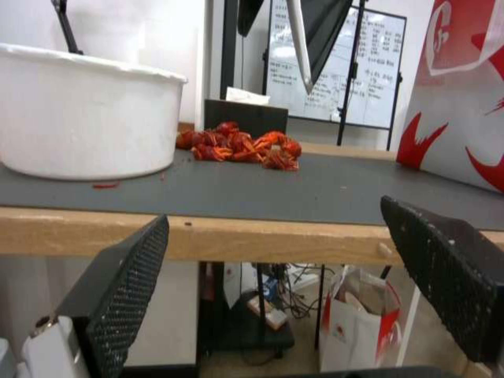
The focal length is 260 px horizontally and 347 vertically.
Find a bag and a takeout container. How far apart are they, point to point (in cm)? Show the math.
Bag: pixel (359, 326), depth ≈ 98.3 cm
Takeout container: pixel (83, 117), depth ≈ 23.5 cm
Gap in the image plane ≈ 72.6 cm
Depth gap = 98.3 - 23.5 = 74.8 cm
Total distance = sqrt(gap in the image plane^2 + depth gap^2) = sqrt(72.6^2 + 74.8^2) = 104.2 cm
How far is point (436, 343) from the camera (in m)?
1.319
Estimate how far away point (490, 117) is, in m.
0.427
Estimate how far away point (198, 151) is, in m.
0.407
